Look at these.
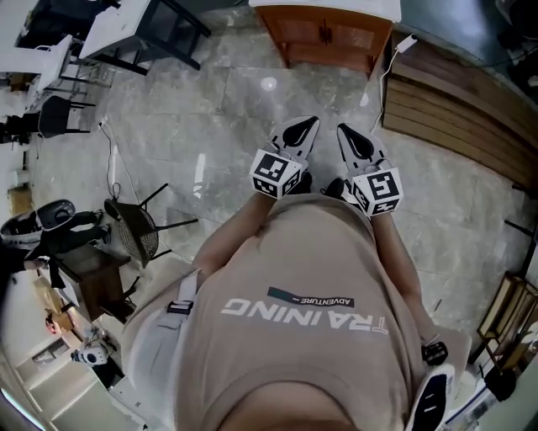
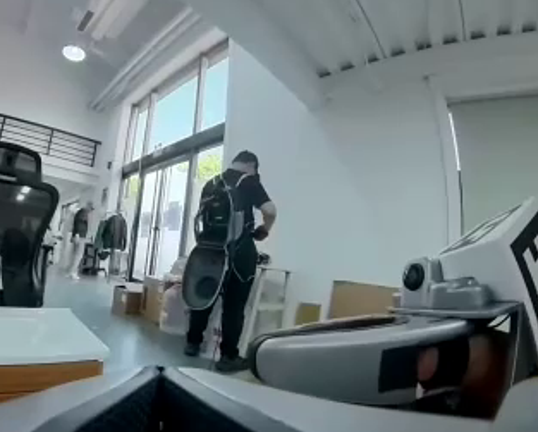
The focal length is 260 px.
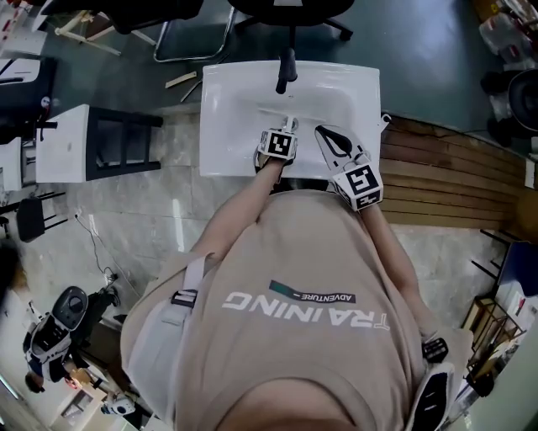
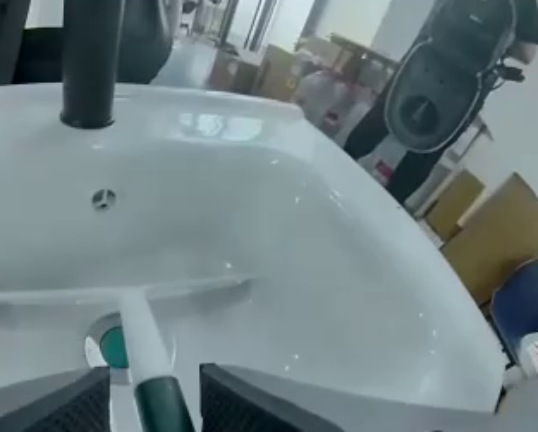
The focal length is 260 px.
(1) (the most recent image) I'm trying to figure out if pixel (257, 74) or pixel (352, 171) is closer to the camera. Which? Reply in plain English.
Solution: Going with pixel (352, 171).
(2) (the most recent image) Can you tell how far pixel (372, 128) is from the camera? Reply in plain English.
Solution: Close to 4.6 feet.
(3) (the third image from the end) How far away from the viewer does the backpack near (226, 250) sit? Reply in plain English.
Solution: Close to 5.4 feet.
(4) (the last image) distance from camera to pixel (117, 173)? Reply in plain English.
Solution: It's roughly 0.5 feet from the lens.
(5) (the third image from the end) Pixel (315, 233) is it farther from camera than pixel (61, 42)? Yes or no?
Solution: No
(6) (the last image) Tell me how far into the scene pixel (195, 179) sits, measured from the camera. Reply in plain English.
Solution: Roughly 0.7 feet from the viewpoint.
